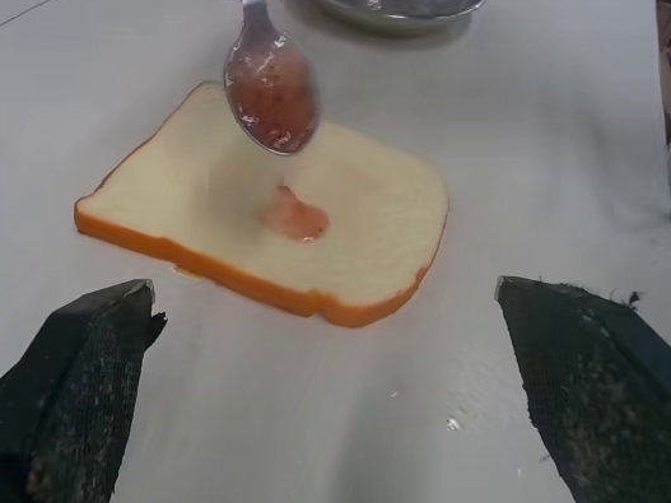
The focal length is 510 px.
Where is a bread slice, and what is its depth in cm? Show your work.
Position in the image: (186, 199)
Endpoints: (135, 150), (431, 264)
Size in the image = √((431 - 135)² + (264 - 150)²) = 317 px
Actual size ≈ 13.9 cm
Depth = focal length · actual size / size in the image = 510 · 13.9 / 317 = 22.4 cm
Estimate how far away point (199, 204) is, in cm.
21.1
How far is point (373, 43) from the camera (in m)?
0.34
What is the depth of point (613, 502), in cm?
6.8
